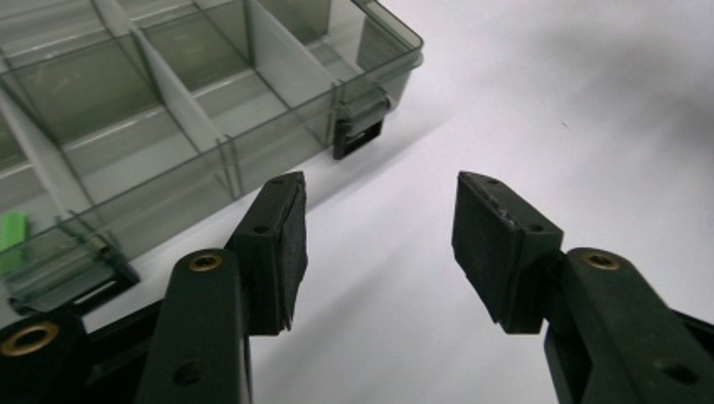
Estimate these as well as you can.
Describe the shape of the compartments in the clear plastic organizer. They are rectangular.
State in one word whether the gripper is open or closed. Open
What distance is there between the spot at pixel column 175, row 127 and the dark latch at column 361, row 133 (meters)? 0.085 m
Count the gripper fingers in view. Two fingers
